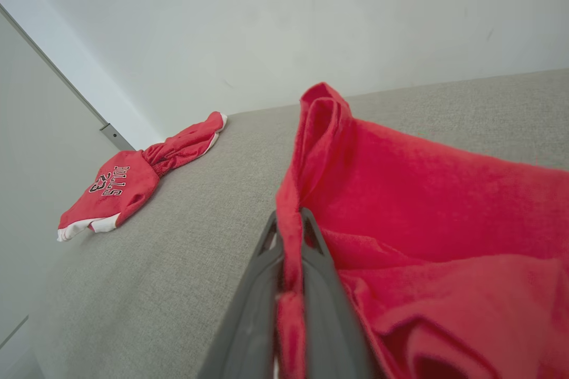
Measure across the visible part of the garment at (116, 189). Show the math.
True size ≈ 30.9 cm
Edge pixels: (57, 240), (195, 124)
Size in pixels = √((195 - 57)² + (240 - 124)²) = 180 px
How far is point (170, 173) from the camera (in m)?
0.405
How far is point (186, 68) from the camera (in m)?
0.716
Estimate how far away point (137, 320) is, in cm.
22.8
